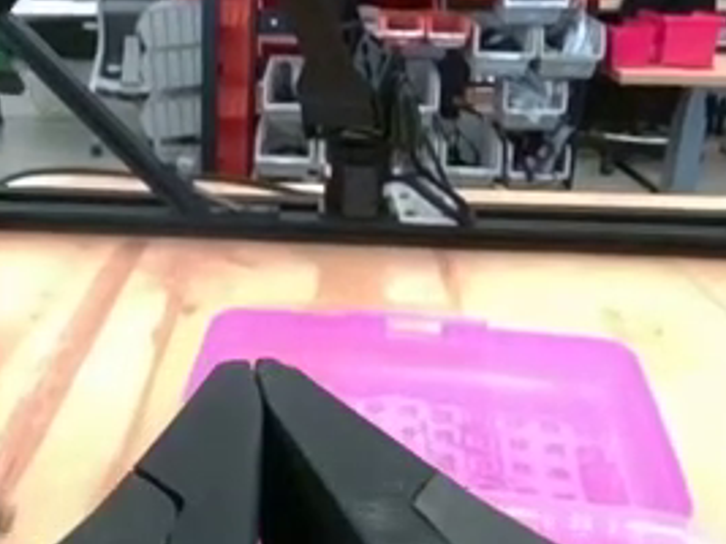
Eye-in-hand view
Prompt: 0.7 metres — is the box at 460,417 closer than that to the camera?
Options: Yes | No
Response: Yes

Prompt: Need depth of the spot at 178,126 from the camera.
Options: 4.540 metres | 2.633 metres
Response: 2.633 metres

Prompt: What's the depth of the spot at 531,485 in this frame?
Options: 0.634 metres | 0.278 metres | 0.420 metres
Response: 0.420 metres

